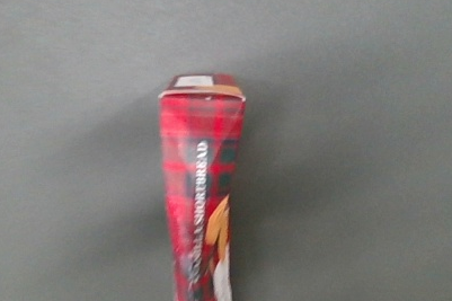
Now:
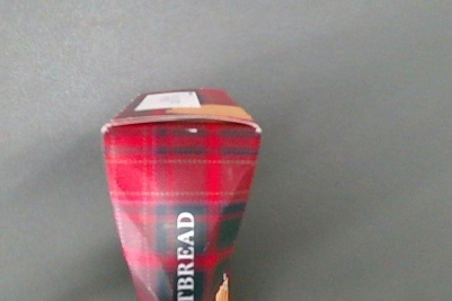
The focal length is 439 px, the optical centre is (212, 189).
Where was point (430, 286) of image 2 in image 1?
[409, 252]
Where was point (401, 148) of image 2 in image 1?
[396, 134]
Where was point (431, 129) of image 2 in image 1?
[423, 121]
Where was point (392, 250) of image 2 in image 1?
[380, 218]
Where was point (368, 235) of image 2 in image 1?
[361, 203]
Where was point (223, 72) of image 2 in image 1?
[256, 59]
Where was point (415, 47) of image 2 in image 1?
[416, 52]
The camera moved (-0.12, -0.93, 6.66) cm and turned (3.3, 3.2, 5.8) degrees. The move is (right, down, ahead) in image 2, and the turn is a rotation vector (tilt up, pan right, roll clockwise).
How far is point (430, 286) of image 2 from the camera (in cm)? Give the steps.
In image 1: (409, 252)
Lens distortion: small
Without the rotation = (409, 252) rotated by (-3.3, -3.2, -5.8) degrees = (388, 257)
Disparity in x = 388 - 430 = -42 px
Pixels from centre = 388 - 212 = 176 px
Depth = (focal length * move right - pixels from centre * move ahead) / disparity = (439 * (-0.12) - 176 * 6.66) / (-42) = (-52.68 - 1172.16) / (-42) = -1224.84 / (-42) = 29.2 cm
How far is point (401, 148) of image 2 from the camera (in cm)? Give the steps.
In image 1: (396, 134)
Lens distortion: small
Without the rotation = (396, 134) rotated by (-3.3, -3.2, -5.8) degrees = (362, 144)
Disparity in x = 362 - 401 = -39 px
Pixels from centre = 362 - 212 = 150 px
Depth = (focal length * move right - pixels from centre * move ahead) / disparity = (439 * (-0.12) - 150 * 6.66) / (-39) = (-52.68 - 999) / (-39) = -1051.68 / (-39) = 27.0 cm
